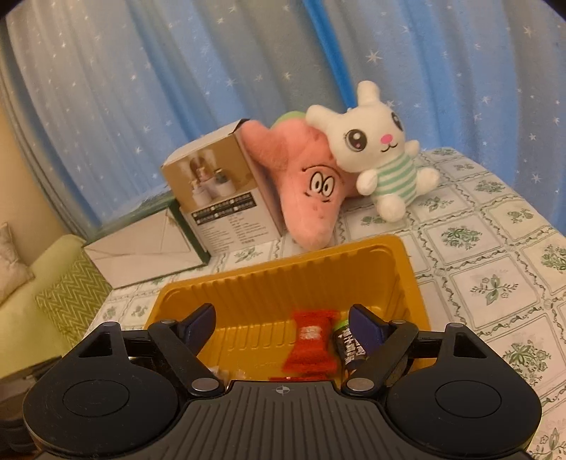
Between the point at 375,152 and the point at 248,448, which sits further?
the point at 375,152

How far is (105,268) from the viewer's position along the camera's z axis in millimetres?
474

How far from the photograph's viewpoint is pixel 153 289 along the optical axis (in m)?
0.446

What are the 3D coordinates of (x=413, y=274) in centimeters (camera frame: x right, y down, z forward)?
(10.0, 2.2, 18.4)

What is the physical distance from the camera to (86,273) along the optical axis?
960 mm

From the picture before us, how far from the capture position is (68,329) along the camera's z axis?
840 millimetres

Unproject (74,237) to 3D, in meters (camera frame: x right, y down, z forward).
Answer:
(-1.102, -0.039, 1.089)

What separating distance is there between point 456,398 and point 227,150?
36.7 centimetres

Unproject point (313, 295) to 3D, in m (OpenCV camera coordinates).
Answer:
(0.031, 0.050, 0.258)

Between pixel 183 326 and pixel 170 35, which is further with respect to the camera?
pixel 170 35

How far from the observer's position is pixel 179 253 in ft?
1.424

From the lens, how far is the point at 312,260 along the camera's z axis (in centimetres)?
23.9

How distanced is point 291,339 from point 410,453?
234 mm

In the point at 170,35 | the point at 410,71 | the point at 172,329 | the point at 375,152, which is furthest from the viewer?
the point at 170,35

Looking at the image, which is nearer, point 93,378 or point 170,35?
point 93,378

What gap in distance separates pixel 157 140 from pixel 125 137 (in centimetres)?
14.8

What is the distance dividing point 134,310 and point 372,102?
20.33 inches

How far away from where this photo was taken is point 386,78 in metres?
0.413

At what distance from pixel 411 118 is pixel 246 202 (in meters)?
0.380

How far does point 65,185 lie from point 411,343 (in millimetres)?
1474

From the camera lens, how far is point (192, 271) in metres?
0.449

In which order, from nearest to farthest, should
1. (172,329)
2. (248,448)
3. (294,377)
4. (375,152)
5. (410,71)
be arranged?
(248,448) < (172,329) < (294,377) < (375,152) < (410,71)

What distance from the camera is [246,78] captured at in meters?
0.538
